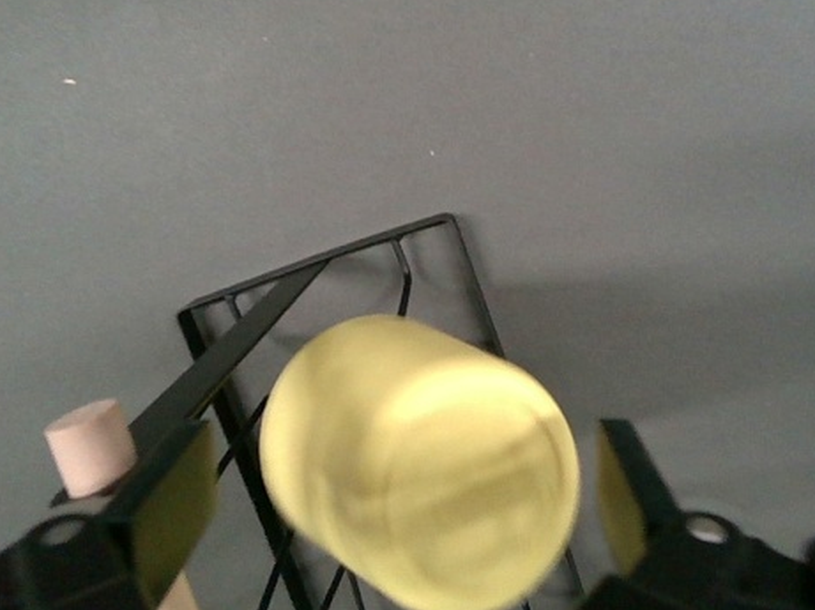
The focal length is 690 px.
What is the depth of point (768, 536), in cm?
31.0
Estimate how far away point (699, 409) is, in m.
0.302
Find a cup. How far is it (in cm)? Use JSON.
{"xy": [423, 460], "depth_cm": 13.8}
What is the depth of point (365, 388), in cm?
15.1
